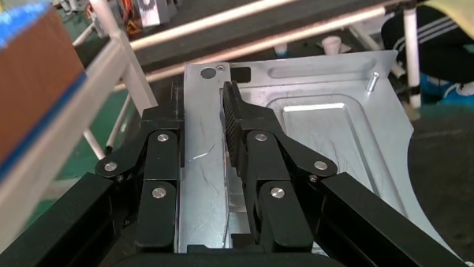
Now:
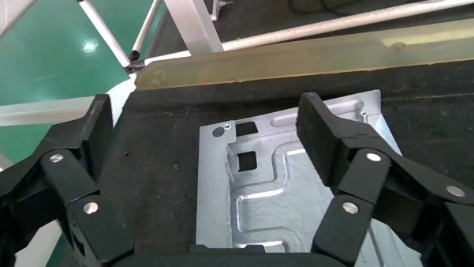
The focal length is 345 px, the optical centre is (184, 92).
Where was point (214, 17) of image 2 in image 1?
hidden
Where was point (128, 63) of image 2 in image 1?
[103, 155]
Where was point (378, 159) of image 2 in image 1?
on the gripper
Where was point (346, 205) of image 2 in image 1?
on the gripper
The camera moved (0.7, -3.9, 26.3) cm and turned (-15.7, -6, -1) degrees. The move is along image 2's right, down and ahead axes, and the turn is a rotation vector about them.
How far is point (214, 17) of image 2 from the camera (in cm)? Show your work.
Same point in image 1: hidden, so can't triangulate
Depth ≈ 108.8 cm
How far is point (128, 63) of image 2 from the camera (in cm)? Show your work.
Same point in image 1: (103, 155)
Lens distortion: small
Corrected for the turn = (103, 155) rotated by (15.7, 6, 1) degrees = (141, 58)
Parallax in x = 141 − 128 = 13 px
Pixels from centre = 141 − 184 = -43 px
Depth = (focal length × move right − pixels from centre × move ahead) / parallax = (345 × 0.7 − (-43) × 26.3) / 13 = (241.5 − (-1130.9)) / 13 = 1372.4 / 13 = 105.6 cm
